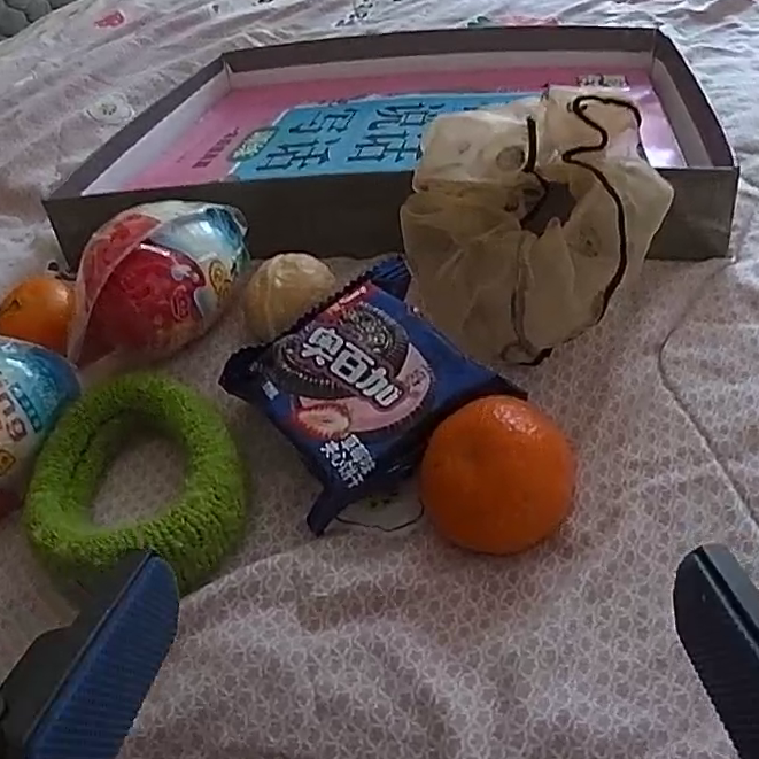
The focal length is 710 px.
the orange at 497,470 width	3.8 centimetres.
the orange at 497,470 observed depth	16.6 centimetres.
